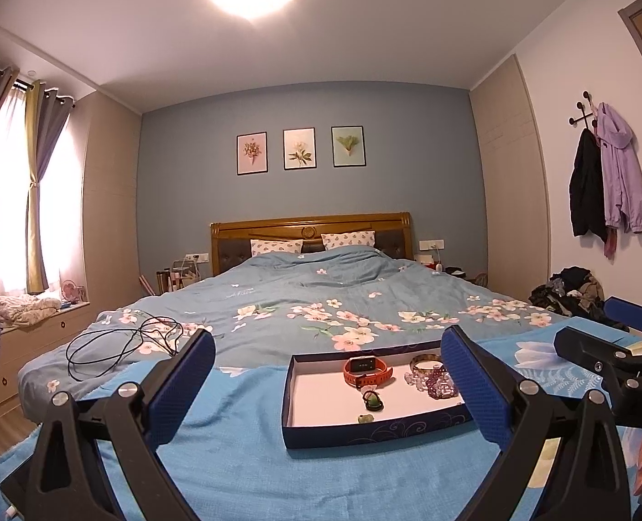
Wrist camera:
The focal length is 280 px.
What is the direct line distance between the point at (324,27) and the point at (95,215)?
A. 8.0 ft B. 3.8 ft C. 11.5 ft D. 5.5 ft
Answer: A
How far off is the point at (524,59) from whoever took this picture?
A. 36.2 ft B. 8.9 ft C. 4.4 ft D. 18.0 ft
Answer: C
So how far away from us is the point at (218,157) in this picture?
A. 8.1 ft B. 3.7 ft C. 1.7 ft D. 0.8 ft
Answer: A
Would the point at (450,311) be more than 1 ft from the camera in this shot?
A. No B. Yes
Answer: B
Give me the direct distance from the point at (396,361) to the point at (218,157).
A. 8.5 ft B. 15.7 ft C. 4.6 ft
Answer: A
